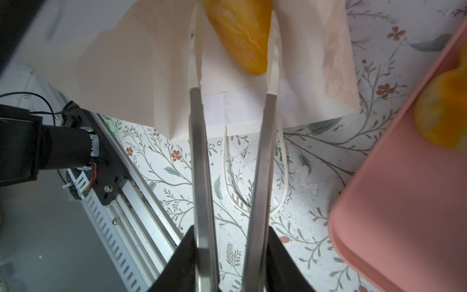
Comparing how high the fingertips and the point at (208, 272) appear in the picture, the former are higher.
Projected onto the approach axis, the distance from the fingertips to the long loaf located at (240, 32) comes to 11 centimeters.
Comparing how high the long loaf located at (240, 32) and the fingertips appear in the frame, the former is higher.
